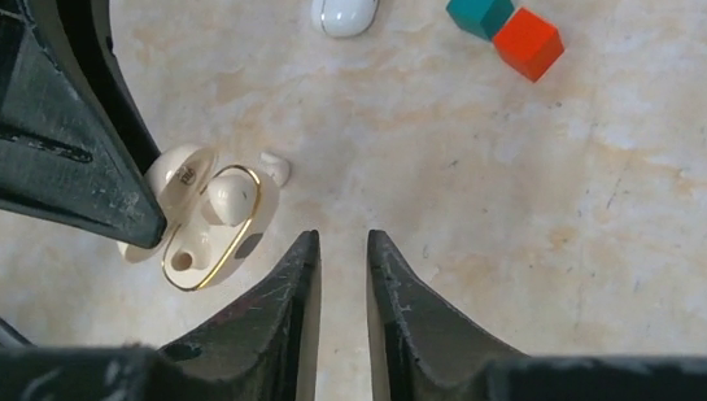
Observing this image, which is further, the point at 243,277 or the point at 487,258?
the point at 243,277

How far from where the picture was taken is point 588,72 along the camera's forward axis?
0.966 feet

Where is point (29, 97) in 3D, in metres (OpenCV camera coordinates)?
(-0.109, -0.034, 0.186)

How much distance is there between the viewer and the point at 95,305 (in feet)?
1.408

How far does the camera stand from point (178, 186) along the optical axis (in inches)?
7.94

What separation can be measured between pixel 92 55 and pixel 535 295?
0.228 meters

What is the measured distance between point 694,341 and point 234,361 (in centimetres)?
24.4

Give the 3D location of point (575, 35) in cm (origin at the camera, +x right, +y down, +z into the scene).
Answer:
(12.3, -9.1, 30.3)

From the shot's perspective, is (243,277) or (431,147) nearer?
(431,147)

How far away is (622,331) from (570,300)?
0.026 meters

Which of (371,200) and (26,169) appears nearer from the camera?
(26,169)

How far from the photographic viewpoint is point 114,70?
0.220 meters

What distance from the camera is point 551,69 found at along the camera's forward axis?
1.000ft

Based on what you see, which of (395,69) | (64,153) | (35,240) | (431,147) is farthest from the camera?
(35,240)

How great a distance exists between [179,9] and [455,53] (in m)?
0.262

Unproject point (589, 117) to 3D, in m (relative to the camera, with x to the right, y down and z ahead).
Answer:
(0.123, -0.043, 0.289)

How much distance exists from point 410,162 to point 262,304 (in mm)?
246

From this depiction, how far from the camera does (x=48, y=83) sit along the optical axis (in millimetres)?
186

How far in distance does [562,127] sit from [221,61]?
262 millimetres

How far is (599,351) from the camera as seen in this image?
0.262m

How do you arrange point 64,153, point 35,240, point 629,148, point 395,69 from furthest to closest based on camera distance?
point 35,240 > point 395,69 > point 629,148 > point 64,153

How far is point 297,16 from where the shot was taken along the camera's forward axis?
1.328 ft

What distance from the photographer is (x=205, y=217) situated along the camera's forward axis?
21.2 cm
